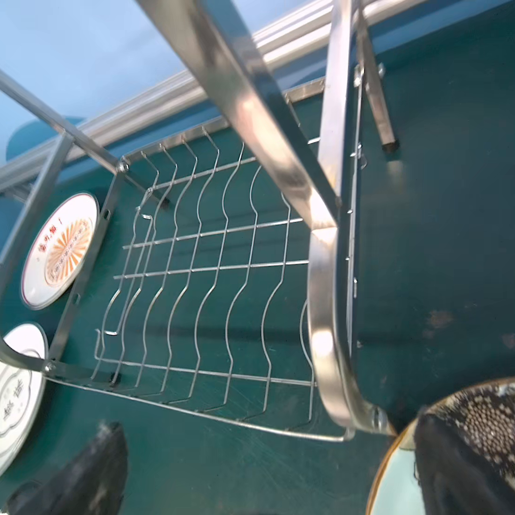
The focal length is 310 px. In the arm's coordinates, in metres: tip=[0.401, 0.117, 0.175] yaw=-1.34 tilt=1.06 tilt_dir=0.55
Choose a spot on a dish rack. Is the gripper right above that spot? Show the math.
Dish rack: at (223, 333)
Going straight down, the gripper lands at: (375, 448)
Offset right in the picture ~ -0.132 m
Offset up in the picture ~ 0.095 m
Picture right, in the arm's axes = (cos(yaw), sin(yaw)) = (cos(-1.34), sin(-1.34)) = (0.229, -0.973)
Picture up, in the arm's axes = (-sin(yaw), cos(yaw)) = (0.973, 0.229)
Move = offset right * picture right + offset up * picture up = -0.132 * (0.229, -0.973) + 0.095 * (0.973, 0.229) = (0.062, 0.150) m
New position = tip + move = (0.401, 0.117) + (0.062, 0.150) = (0.463, 0.267) m
Distance to move = sqrt(0.062**2 + 0.150**2) = 0.162 m
Lined up (within 0.02 m)? 0.162 >= 0.02, so no
